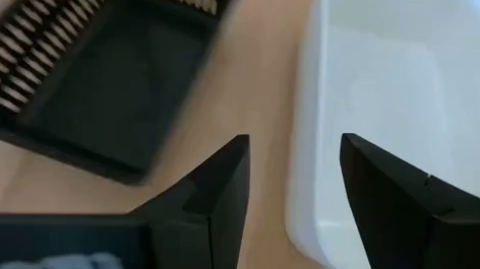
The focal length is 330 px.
Checking alignment with the white basket at [409, 79]: does the arm go left or right? Tell me briefly.
Answer:
My answer: right.
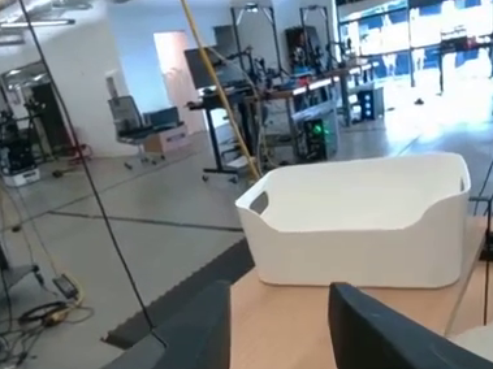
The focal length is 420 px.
Checking alignment with the shelf basket at [360, 234]: does the arm go left or right? Tell me briefly.
Answer:
My answer: right.
